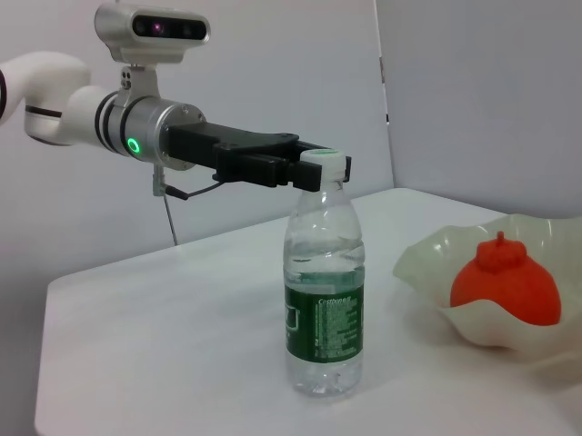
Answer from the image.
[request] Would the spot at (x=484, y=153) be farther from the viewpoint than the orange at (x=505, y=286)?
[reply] yes
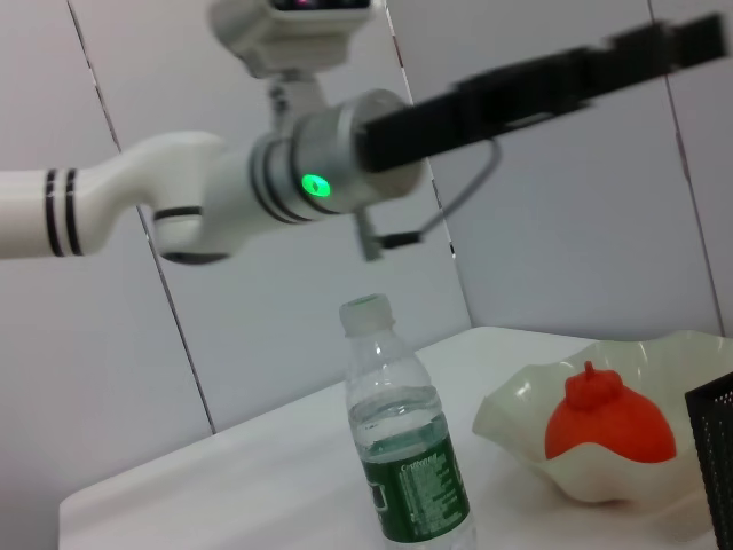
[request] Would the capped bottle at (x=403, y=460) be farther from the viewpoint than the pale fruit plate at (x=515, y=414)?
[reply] no
